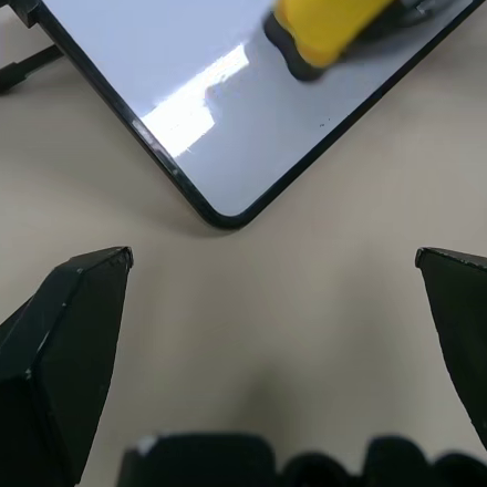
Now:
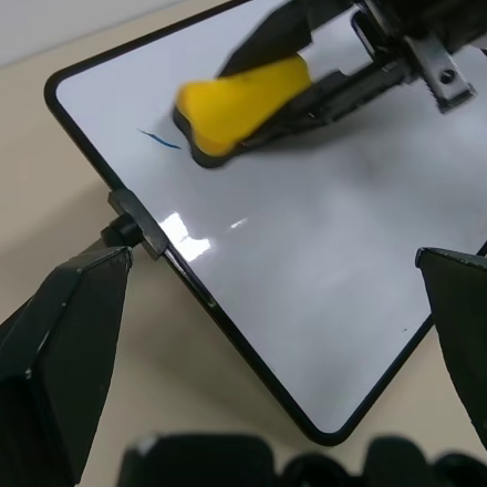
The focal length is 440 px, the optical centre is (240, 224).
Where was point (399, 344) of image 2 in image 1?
[315, 144]
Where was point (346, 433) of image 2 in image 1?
[248, 218]
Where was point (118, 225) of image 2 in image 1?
out of view
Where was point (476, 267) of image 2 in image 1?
on the gripper
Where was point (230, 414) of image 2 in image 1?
[132, 215]
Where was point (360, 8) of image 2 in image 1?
out of view
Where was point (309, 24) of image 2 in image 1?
out of view
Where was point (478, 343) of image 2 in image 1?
on the gripper
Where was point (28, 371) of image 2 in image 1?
on the gripper
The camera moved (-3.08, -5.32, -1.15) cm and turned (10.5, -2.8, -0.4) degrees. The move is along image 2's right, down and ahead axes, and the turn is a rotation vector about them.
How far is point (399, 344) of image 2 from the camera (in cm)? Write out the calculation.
Match in image 1: (315, 144)
Lens distortion: small
Without the rotation = (315, 144) rotated by (-10.5, 2.8, 0.4) degrees = (336, 226)
Shift in y = 226 − 344 = -118 px
Pixels from centre = 226 − 224 = 2 px
Depth = (focal length × move down − pixels from centre × move ahead) ÷ shift = (440 × (-5.32) − 2 × (-1.15)) ÷ (-118) = (-2340.8 − (-2.3)) ÷ (-118) = -2338.5 ÷ (-118) = 19.8 cm
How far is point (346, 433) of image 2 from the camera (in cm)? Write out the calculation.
Match in image 1: (248, 218)
Lens distortion: small
Without the rotation = (248, 218) rotated by (-10.5, 2.8, 0.4) degrees = (270, 300)
Shift in y = 300 − 433 = -133 px
Pixels from centre = 300 − 224 = 76 px
Depth = (focal length × move down − pixels from centre × move ahead) ÷ shift = (440 × (-5.32) − 76 × (-1.15)) ÷ (-133) = (-2340.8 − (-87.4)) ÷ (-133) = -2253.4 ÷ (-133) = 16.9 cm
